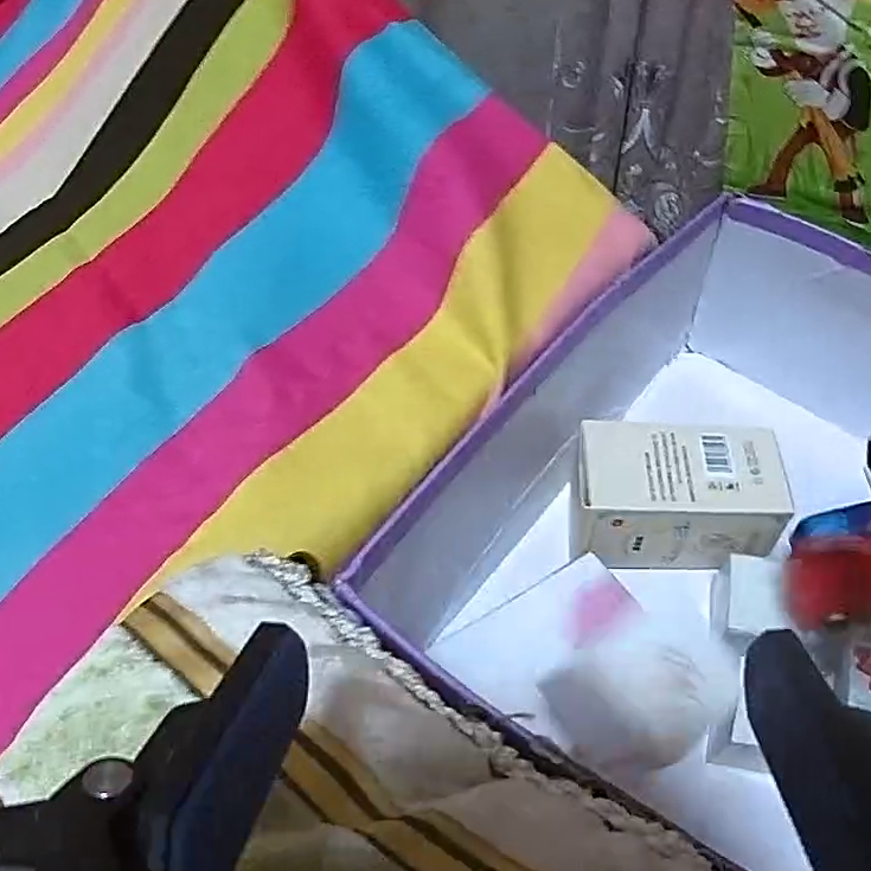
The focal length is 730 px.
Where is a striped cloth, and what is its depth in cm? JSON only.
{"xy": [125, 249], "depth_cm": 30.9}
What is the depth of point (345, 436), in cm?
24.7
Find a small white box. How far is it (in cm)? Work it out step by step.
Location: (665, 495)
Edges: (684, 426), (684, 568)
Apparent size = 568 - 426 = 142 px
Physical size ~ 6.6 cm
Distance = focal length * physical size / apparent size = 730 * 6.6 / 142 = 33.9 cm
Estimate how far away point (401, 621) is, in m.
0.26
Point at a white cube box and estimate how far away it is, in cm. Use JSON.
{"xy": [769, 319], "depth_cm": 40.5}
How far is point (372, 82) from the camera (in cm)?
31.0
